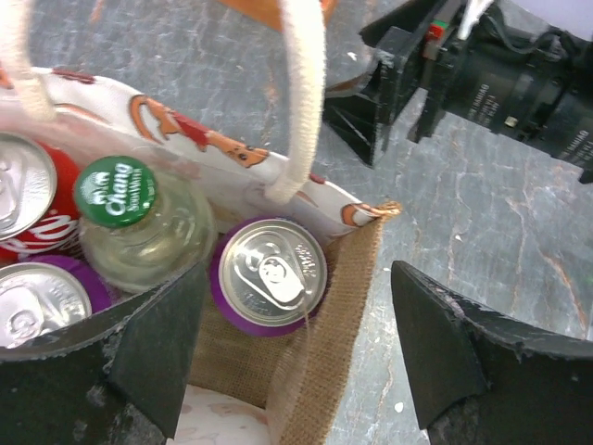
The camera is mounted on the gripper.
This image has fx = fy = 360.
Question: Is the red can at 23,198 left or right of the gripper, and by how much, in m? Reply in plain English.
Answer: Measured left/right from the fingertips, the red can at 23,198 sits 0.127 m left.

Question: Is the purple-rimmed beverage can at 271,274 left or right of the gripper, and by how much, in m? Reply in plain English.
Answer: Measured left/right from the fingertips, the purple-rimmed beverage can at 271,274 sits 0.013 m left.

Question: How much farther forward along the tool axis is the purple-rimmed beverage can at 271,274 than the fingertips, in m? Reply in plain English.
Answer: The forward distance from the fingertips along the tool axis to the purple-rimmed beverage can at 271,274 is 0.015 m.

